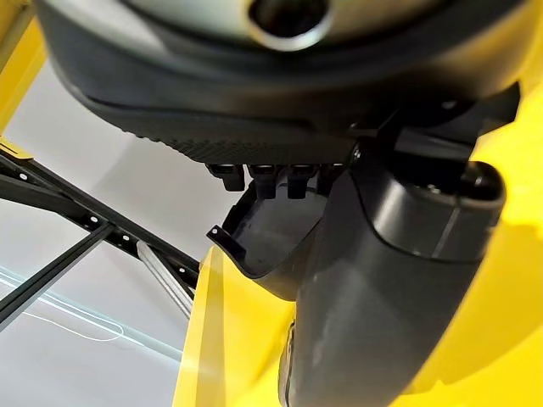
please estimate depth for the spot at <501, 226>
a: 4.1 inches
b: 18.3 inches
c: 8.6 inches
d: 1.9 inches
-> a
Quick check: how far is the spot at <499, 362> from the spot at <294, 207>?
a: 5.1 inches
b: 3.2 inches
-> a
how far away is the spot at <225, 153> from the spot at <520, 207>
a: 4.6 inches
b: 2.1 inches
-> a
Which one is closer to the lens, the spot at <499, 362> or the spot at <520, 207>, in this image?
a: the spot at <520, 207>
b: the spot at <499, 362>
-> b
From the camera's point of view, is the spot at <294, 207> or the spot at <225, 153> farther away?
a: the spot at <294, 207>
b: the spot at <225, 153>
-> a
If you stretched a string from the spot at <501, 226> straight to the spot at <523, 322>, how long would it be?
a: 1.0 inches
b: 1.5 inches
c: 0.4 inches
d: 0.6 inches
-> b
